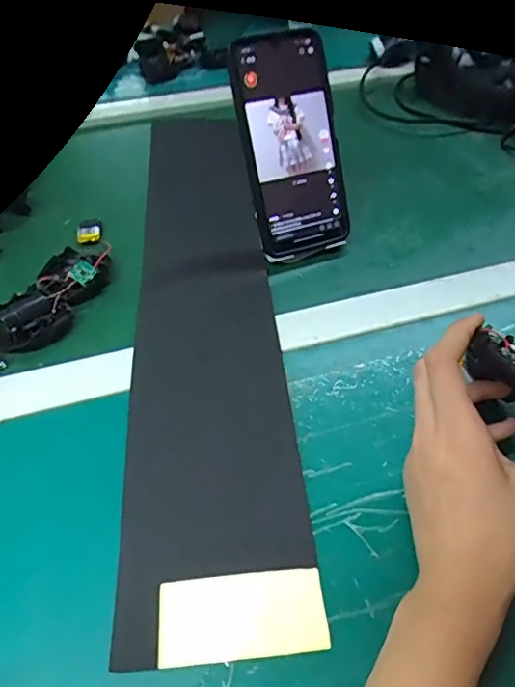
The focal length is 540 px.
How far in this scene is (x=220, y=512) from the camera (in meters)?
0.31

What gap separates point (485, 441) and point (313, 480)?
0.11 metres

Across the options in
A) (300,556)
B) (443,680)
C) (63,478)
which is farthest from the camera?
(63,478)

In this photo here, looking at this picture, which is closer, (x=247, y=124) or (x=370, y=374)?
(x=370, y=374)

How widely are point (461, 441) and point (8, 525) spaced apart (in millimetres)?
258

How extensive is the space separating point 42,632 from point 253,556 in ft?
0.38

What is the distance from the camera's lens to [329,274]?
46.9 cm

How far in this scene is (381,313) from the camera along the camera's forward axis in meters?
0.42

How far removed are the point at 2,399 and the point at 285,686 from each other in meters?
0.26

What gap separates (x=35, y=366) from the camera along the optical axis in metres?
0.41

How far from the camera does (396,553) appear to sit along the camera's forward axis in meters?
0.30

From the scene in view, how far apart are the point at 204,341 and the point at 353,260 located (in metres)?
0.17

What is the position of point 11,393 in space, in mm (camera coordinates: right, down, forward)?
(-173, 35, 379)

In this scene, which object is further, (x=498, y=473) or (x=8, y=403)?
(x=8, y=403)

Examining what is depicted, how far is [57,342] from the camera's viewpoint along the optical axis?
1.378ft

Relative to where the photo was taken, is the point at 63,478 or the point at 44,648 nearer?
the point at 44,648

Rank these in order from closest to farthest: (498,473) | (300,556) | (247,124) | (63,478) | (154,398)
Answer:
(498,473) < (300,556) < (63,478) < (154,398) < (247,124)

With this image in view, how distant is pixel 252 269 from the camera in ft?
1.50

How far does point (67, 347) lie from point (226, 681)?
0.26 meters

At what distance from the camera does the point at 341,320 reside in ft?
1.34

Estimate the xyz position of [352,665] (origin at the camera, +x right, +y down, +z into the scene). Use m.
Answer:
(0.047, 0.158, 0.264)

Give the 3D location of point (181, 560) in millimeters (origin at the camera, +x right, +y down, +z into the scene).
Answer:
(-41, 118, 294)

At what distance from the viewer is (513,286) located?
0.46 metres
